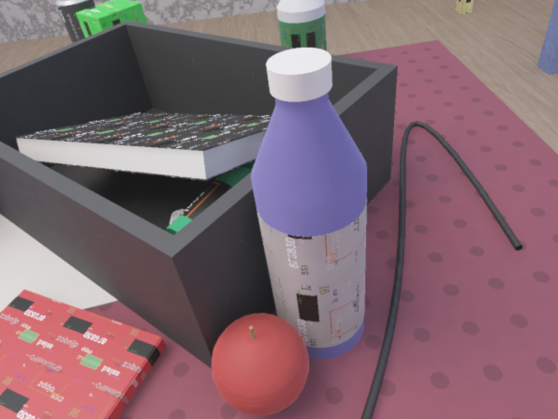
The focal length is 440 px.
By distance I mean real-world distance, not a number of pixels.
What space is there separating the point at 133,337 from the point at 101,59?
1.246 ft

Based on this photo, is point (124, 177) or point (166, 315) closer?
point (166, 315)

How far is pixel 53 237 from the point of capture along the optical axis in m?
0.39

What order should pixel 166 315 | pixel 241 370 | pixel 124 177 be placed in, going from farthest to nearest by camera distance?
pixel 124 177 → pixel 166 315 → pixel 241 370

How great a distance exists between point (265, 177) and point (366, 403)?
6.36 inches

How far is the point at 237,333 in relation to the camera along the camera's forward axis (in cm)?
27.0

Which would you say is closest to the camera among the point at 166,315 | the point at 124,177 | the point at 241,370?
the point at 241,370

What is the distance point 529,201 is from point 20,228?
508 millimetres

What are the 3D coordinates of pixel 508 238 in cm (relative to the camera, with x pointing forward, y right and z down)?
(37.3, 19.4, 2.5)

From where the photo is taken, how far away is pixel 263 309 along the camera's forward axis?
1.087 feet

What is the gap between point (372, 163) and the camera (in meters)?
0.40

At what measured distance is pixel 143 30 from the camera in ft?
1.79

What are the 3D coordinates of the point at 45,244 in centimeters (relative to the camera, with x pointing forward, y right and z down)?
(42.7, -22.7, 3.4)

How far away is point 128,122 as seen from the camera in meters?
0.48

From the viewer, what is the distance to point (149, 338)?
0.33 m

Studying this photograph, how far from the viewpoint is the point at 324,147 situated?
0.21 meters

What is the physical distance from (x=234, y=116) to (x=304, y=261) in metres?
0.27

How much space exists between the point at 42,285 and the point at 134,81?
31.8 centimetres

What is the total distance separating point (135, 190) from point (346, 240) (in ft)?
1.03

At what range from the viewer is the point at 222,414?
0.29 m

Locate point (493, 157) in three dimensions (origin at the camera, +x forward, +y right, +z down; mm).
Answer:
(466, 226, -55)
